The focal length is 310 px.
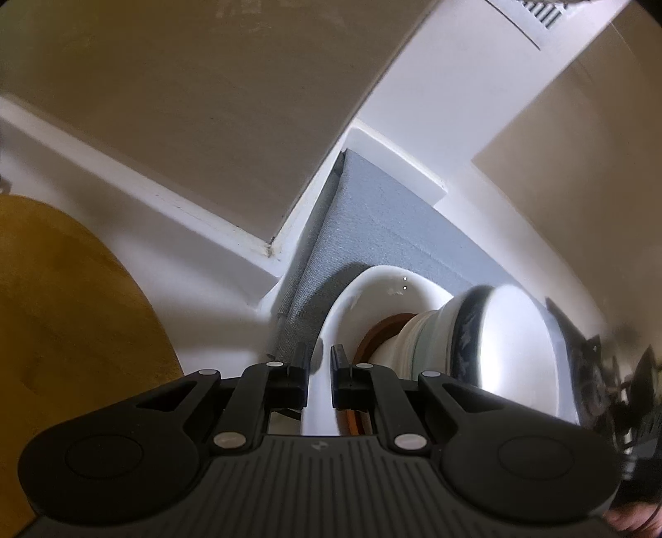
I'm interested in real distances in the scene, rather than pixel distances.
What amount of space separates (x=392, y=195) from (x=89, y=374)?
13.98 inches

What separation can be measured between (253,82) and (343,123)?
4.9 centimetres

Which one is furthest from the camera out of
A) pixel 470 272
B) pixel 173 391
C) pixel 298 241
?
pixel 470 272

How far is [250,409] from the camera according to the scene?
7.4cm

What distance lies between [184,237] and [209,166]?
0.212 ft

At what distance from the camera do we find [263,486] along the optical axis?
47 mm

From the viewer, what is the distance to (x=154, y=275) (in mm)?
208

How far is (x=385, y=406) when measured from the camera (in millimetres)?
77

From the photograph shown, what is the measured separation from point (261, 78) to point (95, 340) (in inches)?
6.85

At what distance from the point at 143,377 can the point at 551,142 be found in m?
0.626

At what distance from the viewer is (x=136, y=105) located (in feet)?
0.478

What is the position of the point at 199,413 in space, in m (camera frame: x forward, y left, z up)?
(0.073, 0.033, -0.036)

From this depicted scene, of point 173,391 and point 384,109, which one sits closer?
point 173,391

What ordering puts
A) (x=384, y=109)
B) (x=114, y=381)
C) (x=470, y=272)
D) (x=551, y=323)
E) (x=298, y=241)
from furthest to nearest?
(x=551, y=323) > (x=470, y=272) > (x=384, y=109) > (x=298, y=241) > (x=114, y=381)

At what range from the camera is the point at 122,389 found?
14.5cm

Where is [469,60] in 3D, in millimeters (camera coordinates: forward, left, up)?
(246, -158, 239)

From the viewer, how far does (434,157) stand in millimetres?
356

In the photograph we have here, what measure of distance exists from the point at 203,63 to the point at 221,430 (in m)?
0.158

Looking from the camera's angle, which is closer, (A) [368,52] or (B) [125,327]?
(A) [368,52]

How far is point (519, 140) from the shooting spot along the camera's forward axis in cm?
41.3

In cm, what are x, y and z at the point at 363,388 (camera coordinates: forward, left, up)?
(10.4, -1.4, -3.8)

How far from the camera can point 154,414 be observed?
6.5 cm

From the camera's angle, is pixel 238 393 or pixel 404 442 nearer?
pixel 404 442
